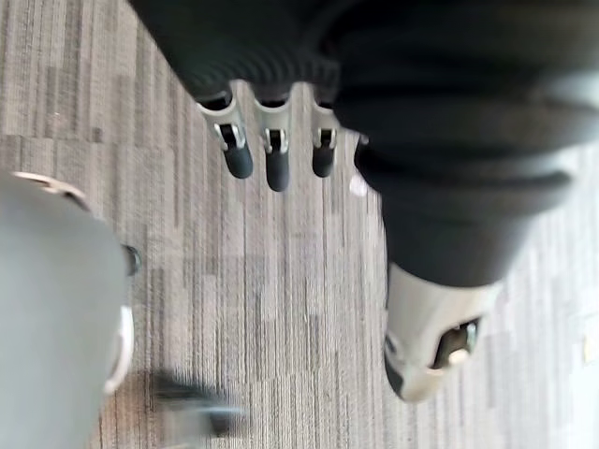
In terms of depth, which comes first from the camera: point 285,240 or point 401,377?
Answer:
point 401,377
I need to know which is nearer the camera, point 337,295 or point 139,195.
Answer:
point 139,195
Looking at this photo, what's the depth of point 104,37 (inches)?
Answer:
20.1 inches
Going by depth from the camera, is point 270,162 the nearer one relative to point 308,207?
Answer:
yes
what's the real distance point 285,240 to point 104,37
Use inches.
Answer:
20.0 inches
